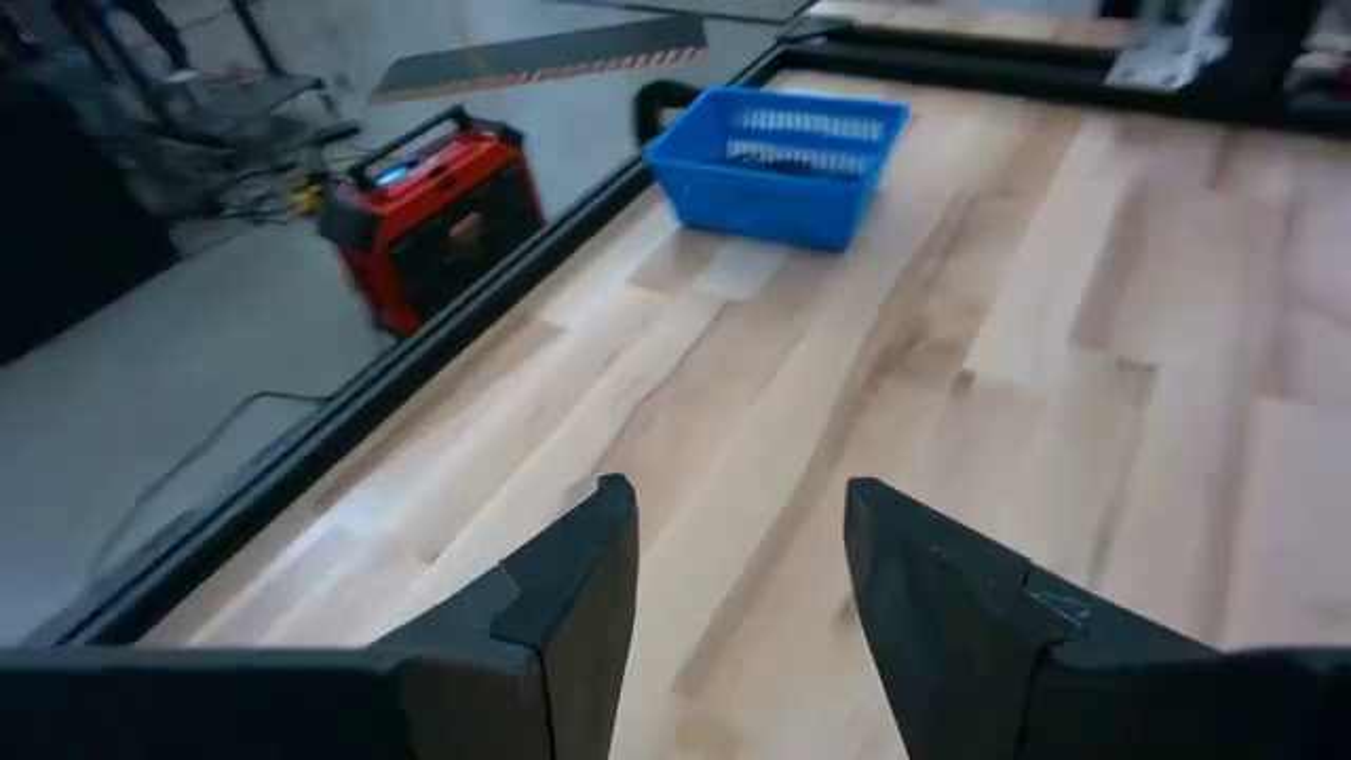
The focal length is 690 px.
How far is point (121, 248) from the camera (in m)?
2.08
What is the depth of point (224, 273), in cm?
213.8
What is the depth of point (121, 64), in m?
2.36
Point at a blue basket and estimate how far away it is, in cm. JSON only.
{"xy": [744, 150], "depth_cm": 53.2}
